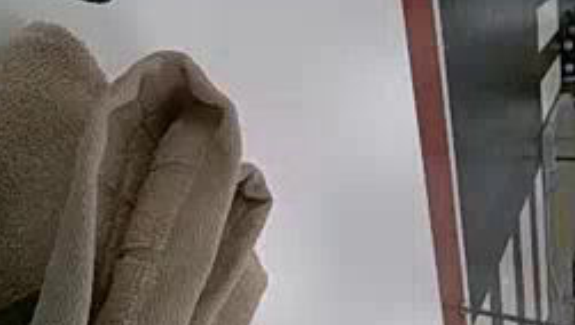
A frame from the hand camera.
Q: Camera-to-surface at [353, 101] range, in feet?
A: 1.6 feet.
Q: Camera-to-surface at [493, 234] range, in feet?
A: 14.2 feet.
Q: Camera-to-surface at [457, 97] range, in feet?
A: 11.5 feet.
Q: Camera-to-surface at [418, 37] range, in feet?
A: 9.8 feet.
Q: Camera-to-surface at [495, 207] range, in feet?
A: 14.4 feet.
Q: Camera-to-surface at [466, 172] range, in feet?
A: 12.1 feet.
